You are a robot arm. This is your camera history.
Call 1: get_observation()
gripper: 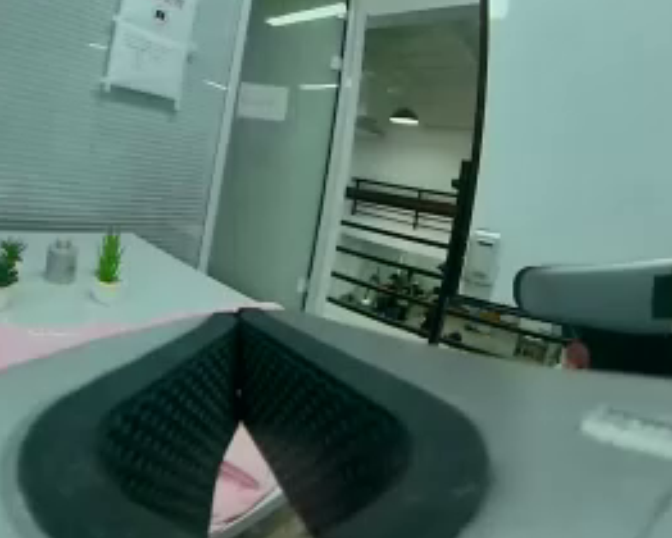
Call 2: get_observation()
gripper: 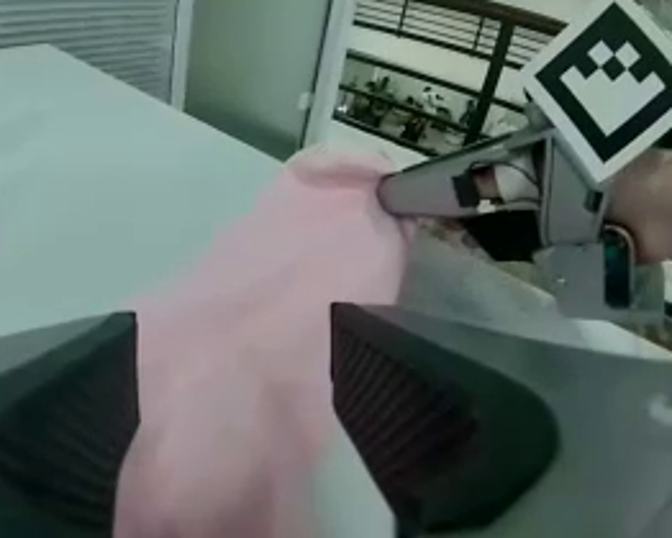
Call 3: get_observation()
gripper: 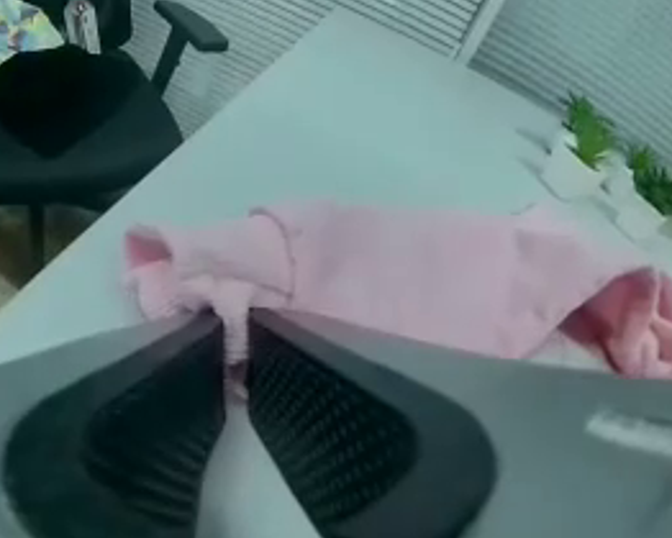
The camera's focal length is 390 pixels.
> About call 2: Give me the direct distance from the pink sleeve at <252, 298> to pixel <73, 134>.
25.9 cm
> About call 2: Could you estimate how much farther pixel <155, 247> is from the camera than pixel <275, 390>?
4.2 cm
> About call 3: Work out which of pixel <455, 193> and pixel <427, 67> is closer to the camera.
pixel <455, 193>
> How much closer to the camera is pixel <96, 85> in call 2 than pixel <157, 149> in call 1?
87.8 cm
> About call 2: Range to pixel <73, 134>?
30.4 cm
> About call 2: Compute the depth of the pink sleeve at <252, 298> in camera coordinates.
23.1 cm
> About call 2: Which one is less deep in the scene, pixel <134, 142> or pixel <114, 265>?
pixel <114, 265>
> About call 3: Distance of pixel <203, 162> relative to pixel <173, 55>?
69.9 cm
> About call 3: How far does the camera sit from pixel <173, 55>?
69.7 cm
